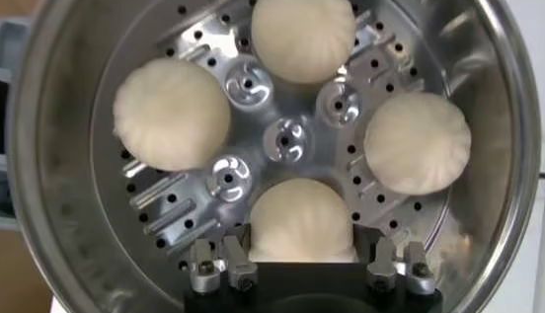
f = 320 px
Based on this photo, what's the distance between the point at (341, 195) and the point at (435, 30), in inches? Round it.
6 inches

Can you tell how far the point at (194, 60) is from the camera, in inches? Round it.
10 inches

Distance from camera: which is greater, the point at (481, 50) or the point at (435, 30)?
the point at (435, 30)

